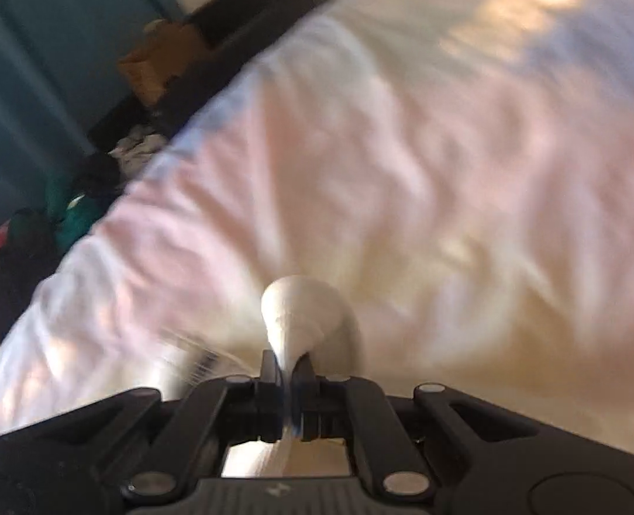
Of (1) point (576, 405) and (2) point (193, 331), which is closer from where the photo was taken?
(1) point (576, 405)

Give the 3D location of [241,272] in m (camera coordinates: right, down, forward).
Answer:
(-0.050, 0.010, 0.287)

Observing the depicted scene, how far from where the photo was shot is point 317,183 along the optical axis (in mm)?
317

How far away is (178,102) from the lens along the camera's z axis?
3.009ft

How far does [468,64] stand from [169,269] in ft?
1.021

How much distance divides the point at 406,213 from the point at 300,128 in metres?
0.173

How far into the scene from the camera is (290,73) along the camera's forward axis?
0.490m

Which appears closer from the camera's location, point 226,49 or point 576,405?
point 576,405

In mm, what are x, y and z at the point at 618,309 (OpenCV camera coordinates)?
(128, 21, 151)

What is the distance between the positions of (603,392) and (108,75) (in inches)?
66.70

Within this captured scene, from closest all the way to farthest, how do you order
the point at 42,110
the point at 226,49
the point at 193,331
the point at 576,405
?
the point at 576,405, the point at 193,331, the point at 226,49, the point at 42,110

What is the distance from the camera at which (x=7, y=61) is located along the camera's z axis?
1.103 metres

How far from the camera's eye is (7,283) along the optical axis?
0.811 meters

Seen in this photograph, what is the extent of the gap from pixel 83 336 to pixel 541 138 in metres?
0.382

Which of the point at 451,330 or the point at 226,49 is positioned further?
the point at 226,49

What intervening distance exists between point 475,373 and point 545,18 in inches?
14.43

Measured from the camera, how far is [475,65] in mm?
337

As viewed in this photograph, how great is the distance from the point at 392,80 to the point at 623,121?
0.219 m

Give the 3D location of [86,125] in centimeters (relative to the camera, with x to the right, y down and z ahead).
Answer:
(-82.5, -48.3, 136.3)

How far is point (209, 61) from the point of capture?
3.070 ft

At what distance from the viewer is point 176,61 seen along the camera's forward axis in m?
1.256

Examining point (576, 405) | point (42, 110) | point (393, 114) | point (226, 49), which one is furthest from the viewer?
point (42, 110)

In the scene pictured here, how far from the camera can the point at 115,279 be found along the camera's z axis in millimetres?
364
